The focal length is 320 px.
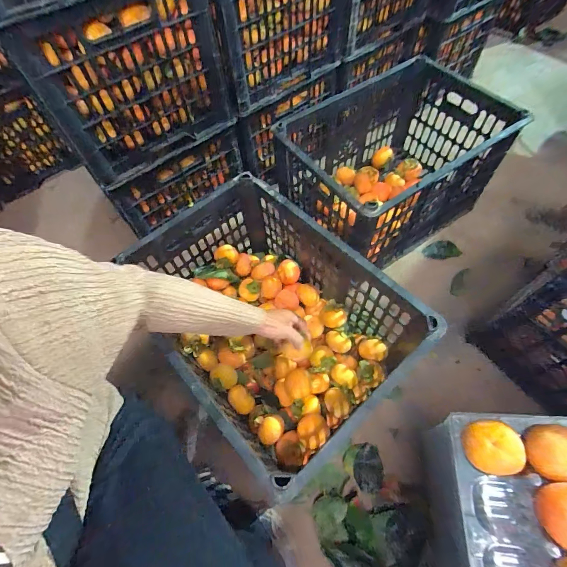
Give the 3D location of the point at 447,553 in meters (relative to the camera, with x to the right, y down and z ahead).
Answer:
(0.272, 0.448, 0.534)

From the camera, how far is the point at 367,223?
0.706m

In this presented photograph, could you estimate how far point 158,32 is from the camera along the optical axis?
0.565 metres

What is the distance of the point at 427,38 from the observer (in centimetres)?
104.0

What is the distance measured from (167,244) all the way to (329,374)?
1.379 feet

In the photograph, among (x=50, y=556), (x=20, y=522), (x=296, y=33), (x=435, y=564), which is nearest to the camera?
(x=20, y=522)

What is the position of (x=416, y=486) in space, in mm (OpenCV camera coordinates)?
(258, 393, 621)

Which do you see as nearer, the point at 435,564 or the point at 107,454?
the point at 107,454

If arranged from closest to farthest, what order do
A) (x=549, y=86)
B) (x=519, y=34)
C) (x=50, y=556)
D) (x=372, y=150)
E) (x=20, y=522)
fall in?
(x=20, y=522), (x=50, y=556), (x=372, y=150), (x=549, y=86), (x=519, y=34)

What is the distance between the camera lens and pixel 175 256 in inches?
27.01

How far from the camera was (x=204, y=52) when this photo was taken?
0.645 metres

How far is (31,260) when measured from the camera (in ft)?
0.704

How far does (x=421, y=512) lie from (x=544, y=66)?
5.999 feet

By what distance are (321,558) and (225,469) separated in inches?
9.15

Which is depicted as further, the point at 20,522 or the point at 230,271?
the point at 230,271

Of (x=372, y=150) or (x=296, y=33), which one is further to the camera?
(x=372, y=150)

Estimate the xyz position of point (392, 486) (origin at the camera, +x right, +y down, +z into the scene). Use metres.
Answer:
(0.215, 0.400, 0.633)

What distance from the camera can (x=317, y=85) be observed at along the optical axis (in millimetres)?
914

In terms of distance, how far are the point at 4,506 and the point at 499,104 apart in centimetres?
110.0

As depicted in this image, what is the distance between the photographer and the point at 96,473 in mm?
352

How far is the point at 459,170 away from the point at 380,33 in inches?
20.27

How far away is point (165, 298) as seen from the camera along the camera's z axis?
43.2 centimetres

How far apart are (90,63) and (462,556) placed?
101.1 cm
